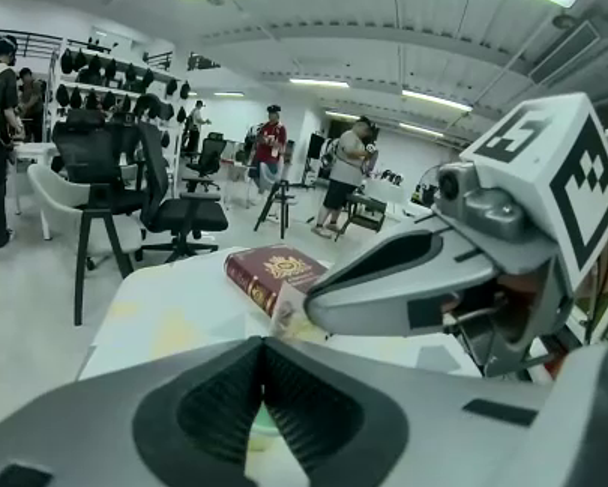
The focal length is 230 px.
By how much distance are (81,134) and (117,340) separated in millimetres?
1982

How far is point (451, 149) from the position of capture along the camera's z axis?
15.508 feet

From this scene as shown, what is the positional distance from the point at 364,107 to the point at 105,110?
513.8cm

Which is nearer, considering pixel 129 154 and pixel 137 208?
pixel 137 208

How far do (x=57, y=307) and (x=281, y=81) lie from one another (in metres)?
5.017

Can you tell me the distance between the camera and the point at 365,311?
5.10 inches

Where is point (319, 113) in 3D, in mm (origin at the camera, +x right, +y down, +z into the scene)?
(429, -2903, 4670)

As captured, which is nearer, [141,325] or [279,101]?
[141,325]

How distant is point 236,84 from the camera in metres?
4.045

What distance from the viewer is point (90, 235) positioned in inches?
27.99

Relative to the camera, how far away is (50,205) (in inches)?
20.25

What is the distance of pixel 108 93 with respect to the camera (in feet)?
5.622

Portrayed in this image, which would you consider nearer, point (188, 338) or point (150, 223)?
point (188, 338)

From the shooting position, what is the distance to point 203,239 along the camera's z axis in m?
2.032

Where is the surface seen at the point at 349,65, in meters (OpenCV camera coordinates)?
(0.941, -3.118, 3.394)

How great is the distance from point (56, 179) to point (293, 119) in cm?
457.6

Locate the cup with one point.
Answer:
[261,427]

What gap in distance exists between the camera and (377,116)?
15.900 feet
